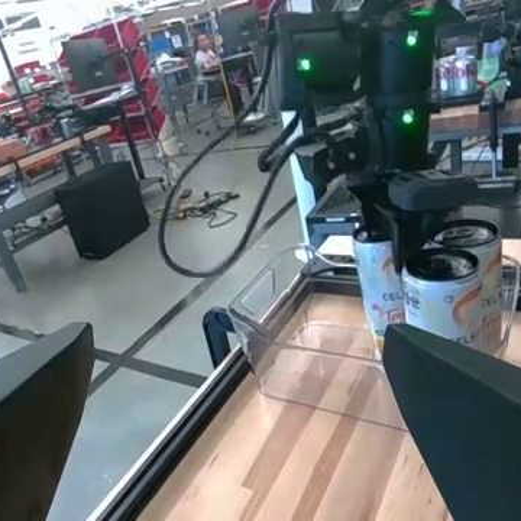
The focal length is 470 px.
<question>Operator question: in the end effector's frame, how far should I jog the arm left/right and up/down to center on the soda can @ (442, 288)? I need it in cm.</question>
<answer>Right: 16.8 cm; down: 8.1 cm.</answer>
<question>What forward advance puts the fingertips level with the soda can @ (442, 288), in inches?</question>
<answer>Approximately 8.9 in.</answer>
